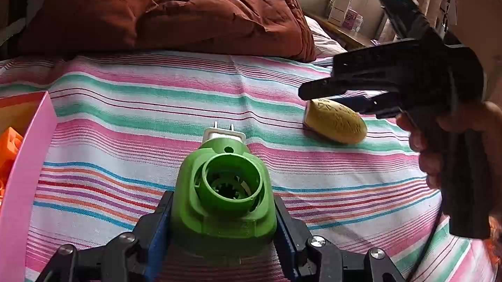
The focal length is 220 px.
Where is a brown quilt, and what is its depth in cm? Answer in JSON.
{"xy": [244, 9], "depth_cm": 27.8}
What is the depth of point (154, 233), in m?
0.08
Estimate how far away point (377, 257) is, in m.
0.06
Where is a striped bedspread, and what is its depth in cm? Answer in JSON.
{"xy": [133, 114], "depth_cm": 16.1}
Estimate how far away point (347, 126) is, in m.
0.18
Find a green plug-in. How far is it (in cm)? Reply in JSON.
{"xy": [222, 211], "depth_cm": 8.5}
